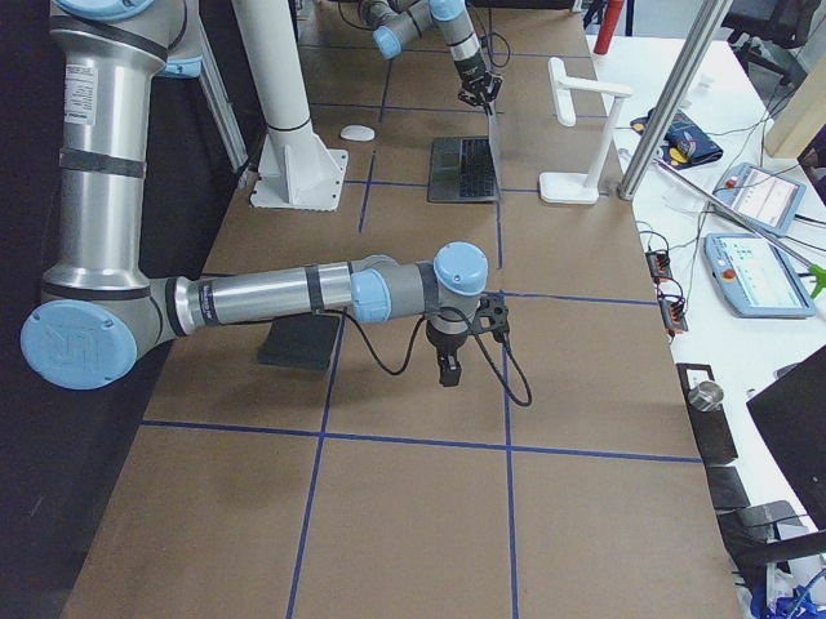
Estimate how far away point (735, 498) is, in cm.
102.4
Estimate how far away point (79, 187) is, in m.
0.550
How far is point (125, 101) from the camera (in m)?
0.548
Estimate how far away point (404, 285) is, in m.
0.655
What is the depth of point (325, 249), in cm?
132.3
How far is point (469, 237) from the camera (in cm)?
135.1
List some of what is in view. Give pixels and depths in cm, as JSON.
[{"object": "aluminium frame post", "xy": [644, 157], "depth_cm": 131.5}, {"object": "silver metal cylinder", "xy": [707, 396], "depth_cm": 108.4}, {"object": "black monitor", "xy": [790, 413], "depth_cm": 89.8}, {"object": "red cylinder bottle", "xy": [609, 21], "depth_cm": 200.8}, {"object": "navy patterned pouch", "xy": [685, 145], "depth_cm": 171.4}, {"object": "black office chair", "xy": [763, 32], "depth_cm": 315.1}]
